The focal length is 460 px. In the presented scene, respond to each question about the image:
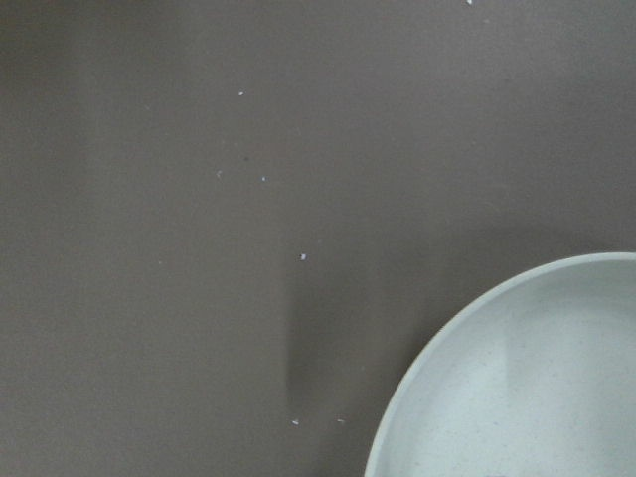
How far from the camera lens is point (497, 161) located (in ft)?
0.653

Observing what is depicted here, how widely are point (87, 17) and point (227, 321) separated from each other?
0.445 feet

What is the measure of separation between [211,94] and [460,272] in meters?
0.127

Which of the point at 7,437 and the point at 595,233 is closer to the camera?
the point at 7,437

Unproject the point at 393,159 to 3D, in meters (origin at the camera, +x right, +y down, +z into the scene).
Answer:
(0.031, -0.034, 0.195)

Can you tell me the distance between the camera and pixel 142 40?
7.41 inches

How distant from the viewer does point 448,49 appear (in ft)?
0.654

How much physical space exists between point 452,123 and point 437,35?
3.9 centimetres

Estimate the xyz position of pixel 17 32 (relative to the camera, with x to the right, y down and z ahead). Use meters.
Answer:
(-0.121, -0.084, 0.184)

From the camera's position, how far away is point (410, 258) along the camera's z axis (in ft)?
0.636

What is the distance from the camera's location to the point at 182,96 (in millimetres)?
188

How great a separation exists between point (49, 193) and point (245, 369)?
10.4 centimetres

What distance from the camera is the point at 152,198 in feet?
0.609

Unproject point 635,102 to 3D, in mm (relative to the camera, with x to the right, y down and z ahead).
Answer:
(142, -62, 206)

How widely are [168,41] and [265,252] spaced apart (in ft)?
0.313

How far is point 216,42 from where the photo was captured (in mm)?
191

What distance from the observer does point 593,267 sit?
0.178 meters

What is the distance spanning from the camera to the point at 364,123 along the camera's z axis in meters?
0.195

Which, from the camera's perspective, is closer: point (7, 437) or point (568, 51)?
point (7, 437)

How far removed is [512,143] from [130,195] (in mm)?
161
